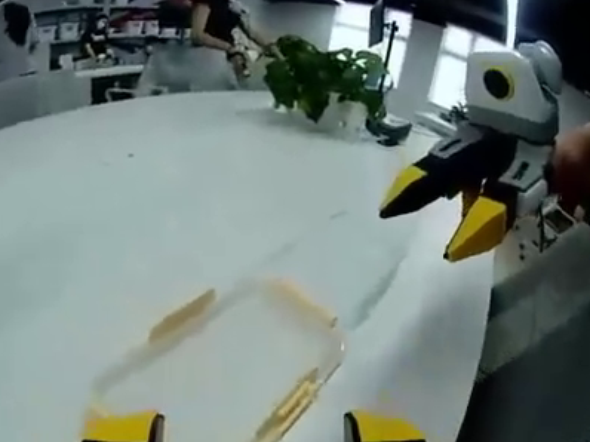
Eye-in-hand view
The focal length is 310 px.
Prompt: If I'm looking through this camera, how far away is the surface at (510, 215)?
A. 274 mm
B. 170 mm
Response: B

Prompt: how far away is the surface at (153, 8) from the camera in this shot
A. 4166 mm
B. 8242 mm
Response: A

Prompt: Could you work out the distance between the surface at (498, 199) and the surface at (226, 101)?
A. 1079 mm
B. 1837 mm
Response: A

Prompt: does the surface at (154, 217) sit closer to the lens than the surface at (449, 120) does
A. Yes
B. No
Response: A

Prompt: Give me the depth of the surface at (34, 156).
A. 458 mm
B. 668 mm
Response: A

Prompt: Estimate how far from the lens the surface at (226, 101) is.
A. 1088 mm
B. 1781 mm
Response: A

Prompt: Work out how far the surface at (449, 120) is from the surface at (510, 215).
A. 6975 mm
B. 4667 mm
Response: B

